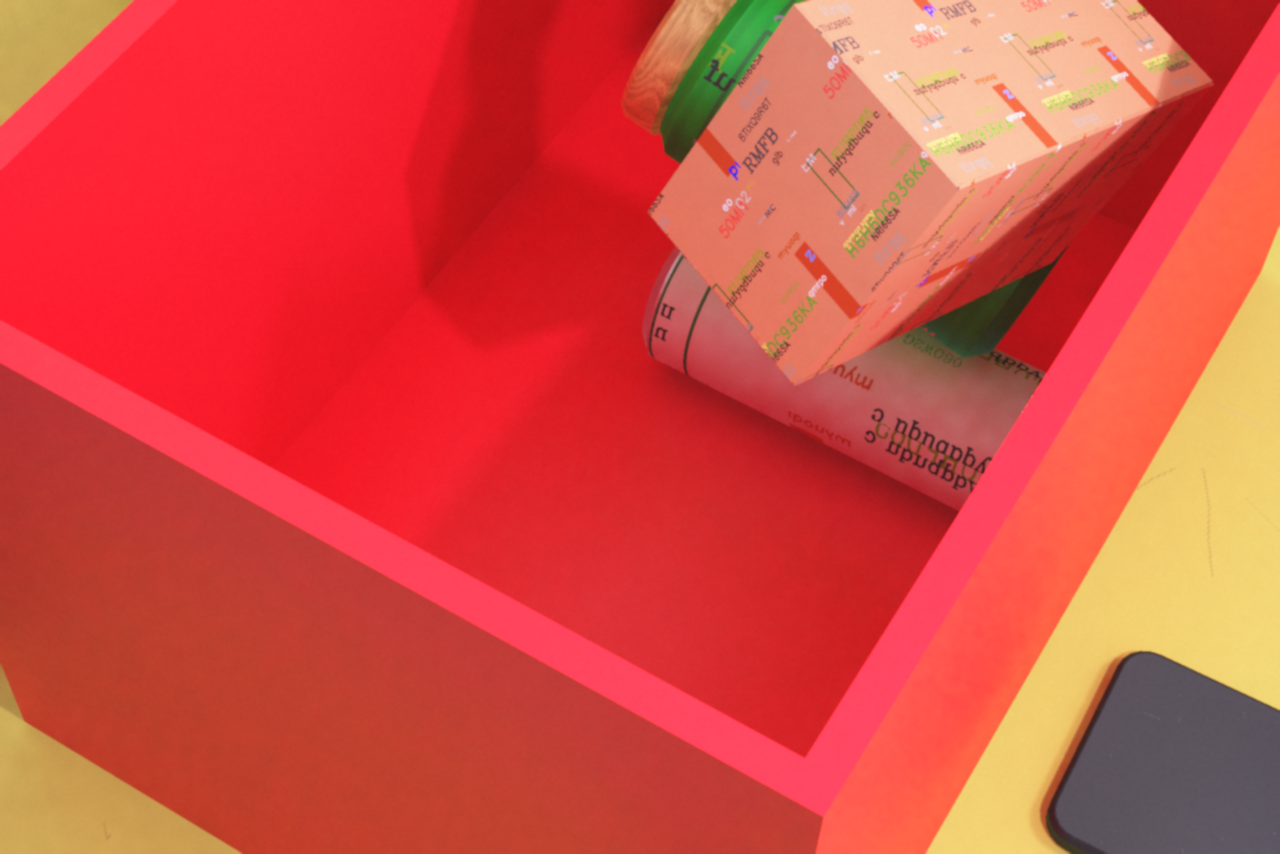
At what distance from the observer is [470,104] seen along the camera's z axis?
0.77 meters

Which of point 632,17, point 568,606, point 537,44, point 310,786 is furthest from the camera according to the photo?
point 632,17

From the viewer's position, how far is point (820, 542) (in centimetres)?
74.9

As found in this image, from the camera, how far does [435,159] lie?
0.76 metres

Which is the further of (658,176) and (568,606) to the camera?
(658,176)

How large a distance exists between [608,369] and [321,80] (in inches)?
6.58

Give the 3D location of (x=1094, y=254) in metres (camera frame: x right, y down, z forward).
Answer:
(0.166, -0.063, 0.825)

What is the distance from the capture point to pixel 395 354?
789mm

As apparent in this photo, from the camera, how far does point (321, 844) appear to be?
0.64 m

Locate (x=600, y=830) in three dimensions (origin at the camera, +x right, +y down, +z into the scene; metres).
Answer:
(-0.009, 0.093, 0.521)

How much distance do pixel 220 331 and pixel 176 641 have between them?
0.434 feet

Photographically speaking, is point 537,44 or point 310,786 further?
point 537,44

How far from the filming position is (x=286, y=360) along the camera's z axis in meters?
0.73

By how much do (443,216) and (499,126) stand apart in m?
0.04

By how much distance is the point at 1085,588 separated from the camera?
745mm

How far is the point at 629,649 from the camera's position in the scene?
0.72 m

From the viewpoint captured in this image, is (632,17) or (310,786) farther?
(632,17)

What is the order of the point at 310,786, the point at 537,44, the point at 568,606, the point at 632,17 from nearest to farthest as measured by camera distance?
the point at 310,786 → the point at 568,606 → the point at 537,44 → the point at 632,17

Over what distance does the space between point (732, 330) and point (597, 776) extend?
27.0 centimetres

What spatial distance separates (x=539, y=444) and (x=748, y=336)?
8.3cm

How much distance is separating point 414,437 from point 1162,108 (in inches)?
11.25

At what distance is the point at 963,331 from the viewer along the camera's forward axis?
27.49 inches

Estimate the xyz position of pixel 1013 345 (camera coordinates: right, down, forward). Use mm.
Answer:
(132, -29, 799)
